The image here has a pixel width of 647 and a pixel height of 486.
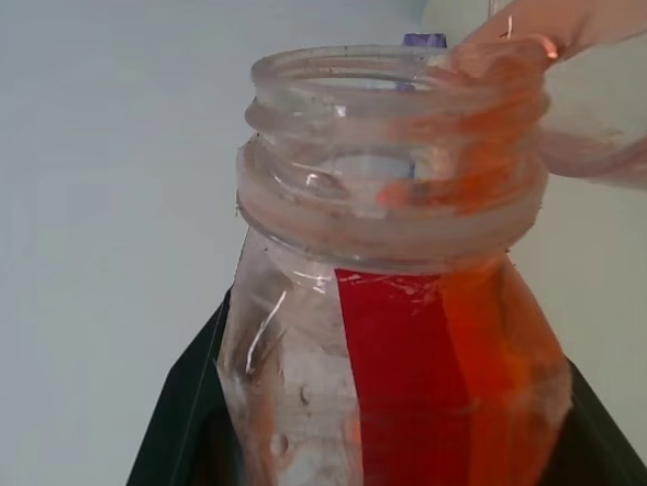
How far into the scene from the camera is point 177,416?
6.2 centimetres

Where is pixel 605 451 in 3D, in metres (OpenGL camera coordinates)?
(0.042, -0.031, -0.064)

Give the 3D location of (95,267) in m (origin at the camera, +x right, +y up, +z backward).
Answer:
(-0.276, -0.030, -0.521)

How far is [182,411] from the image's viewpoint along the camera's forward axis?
6.3cm

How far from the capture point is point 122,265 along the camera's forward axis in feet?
1.711

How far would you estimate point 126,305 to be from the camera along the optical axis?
500mm

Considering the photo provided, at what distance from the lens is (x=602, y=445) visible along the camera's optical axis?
6.5 cm

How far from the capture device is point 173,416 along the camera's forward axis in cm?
6.2

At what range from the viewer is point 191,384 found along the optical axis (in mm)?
67

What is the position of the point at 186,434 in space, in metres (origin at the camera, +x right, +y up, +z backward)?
(-0.019, -0.026, -0.060)

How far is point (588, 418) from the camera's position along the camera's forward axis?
2.72 inches

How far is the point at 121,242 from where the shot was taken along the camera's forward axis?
1.753 feet
